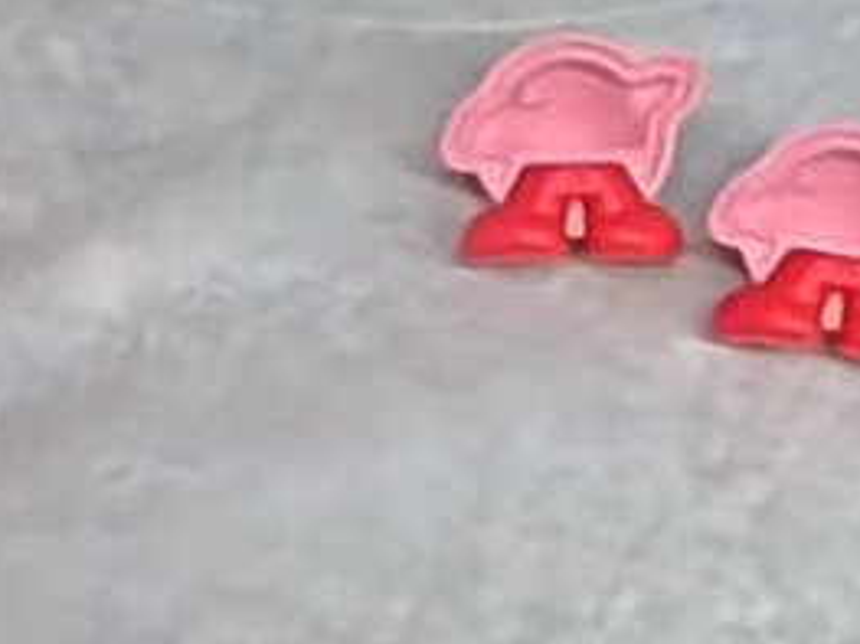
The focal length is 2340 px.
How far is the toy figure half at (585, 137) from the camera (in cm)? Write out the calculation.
Edges: (438, 147), (676, 147)
True span ≈ 3.6 cm
Apparent span = 676 − 438 = 238 px
Distance from the camera = focal length × true span ÷ apparent span = 2340 × 3.6 ÷ 238 = 35.4 cm
